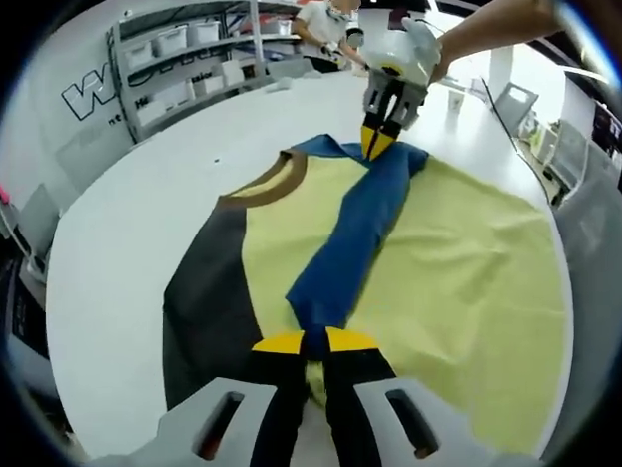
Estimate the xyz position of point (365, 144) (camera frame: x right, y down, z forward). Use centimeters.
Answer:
(7.5, -12.3, 26.7)

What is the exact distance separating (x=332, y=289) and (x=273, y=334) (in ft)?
0.170

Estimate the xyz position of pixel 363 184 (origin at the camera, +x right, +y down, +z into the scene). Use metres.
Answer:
(0.058, -0.054, 0.222)

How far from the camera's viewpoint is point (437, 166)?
25.5 centimetres

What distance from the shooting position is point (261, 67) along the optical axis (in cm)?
183.8

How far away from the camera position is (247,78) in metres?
2.071

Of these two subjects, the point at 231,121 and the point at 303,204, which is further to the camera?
the point at 231,121

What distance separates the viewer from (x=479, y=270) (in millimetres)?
147

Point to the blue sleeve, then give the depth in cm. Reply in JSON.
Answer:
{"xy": [345, 238], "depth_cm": 16.5}

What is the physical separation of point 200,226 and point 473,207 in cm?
32.9

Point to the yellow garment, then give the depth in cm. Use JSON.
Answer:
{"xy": [459, 278], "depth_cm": 14.7}

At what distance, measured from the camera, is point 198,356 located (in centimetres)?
11.7

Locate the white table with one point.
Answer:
[120,233]

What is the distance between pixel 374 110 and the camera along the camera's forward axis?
0.779 feet

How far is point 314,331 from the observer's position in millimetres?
121

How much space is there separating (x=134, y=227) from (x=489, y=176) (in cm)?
57.1

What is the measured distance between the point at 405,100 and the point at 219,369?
33.3cm

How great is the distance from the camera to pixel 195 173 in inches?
12.07

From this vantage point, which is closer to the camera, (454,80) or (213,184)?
(213,184)

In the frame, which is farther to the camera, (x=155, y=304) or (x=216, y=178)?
(x=216, y=178)
